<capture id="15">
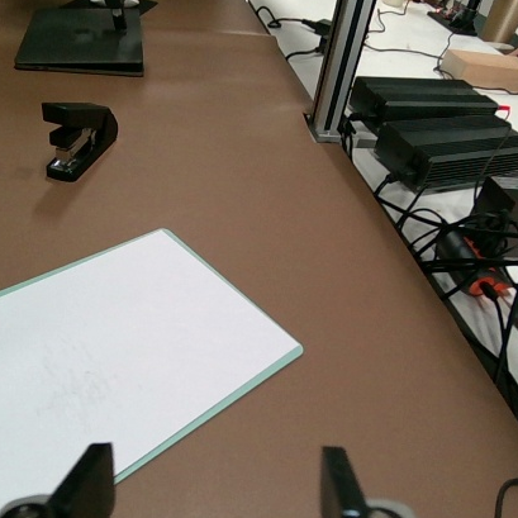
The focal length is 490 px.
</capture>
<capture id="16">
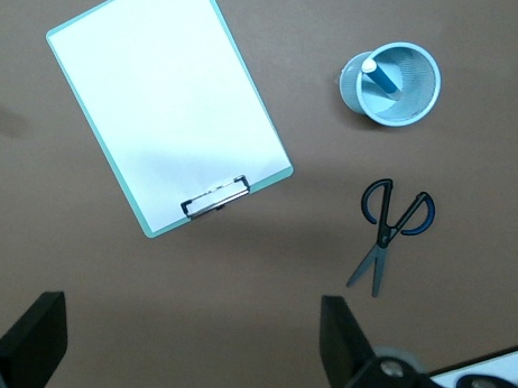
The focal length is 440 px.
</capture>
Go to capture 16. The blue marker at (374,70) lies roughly 39.0 cm from the fingertips.
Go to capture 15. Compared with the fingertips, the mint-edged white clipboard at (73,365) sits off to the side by 13.4 cm to the left.
